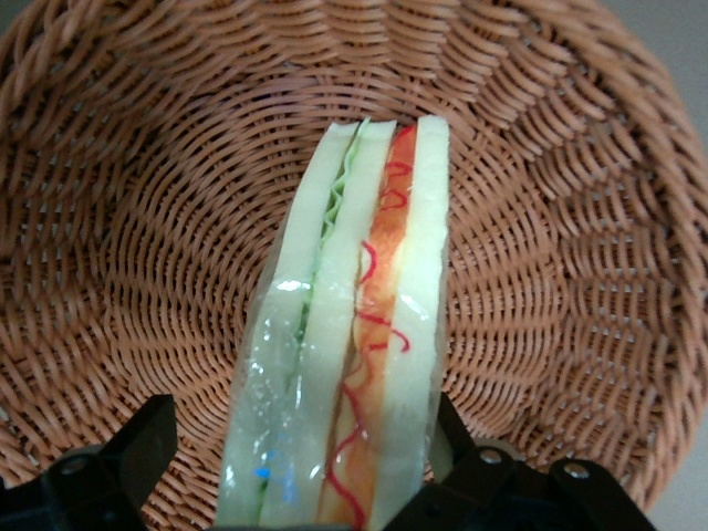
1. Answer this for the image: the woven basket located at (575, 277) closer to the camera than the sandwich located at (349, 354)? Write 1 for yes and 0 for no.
0
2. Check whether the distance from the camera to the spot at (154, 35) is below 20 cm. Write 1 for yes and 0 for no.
1
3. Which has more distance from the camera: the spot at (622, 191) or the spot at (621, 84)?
The spot at (622, 191)
